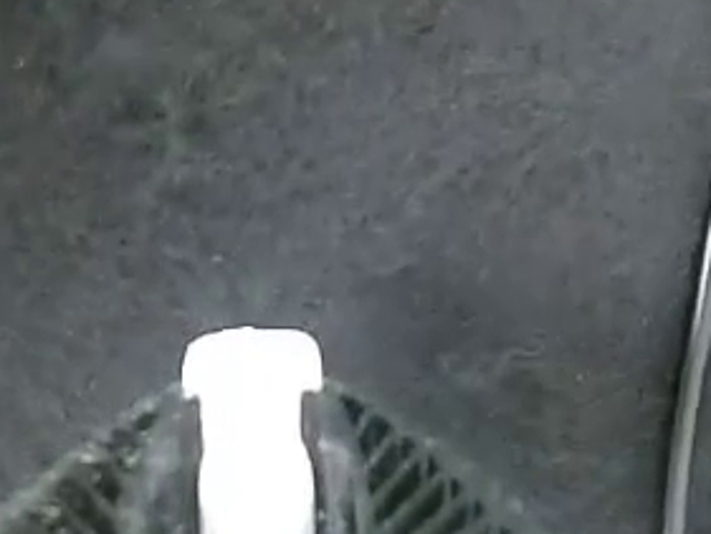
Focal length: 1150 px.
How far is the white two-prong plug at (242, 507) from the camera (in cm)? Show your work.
Real size ≈ 1.2 cm
Opposite edges: (199, 506), (315, 510)
Apparent size = √((315 - 199)² + (510 - 506)²) = 116 px
Depth = focal length · real size / apparent size = 1150 · 1.2 / 116 = 11.9 cm
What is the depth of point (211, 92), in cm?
15.5
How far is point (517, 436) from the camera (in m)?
0.172
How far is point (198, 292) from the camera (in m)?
0.162
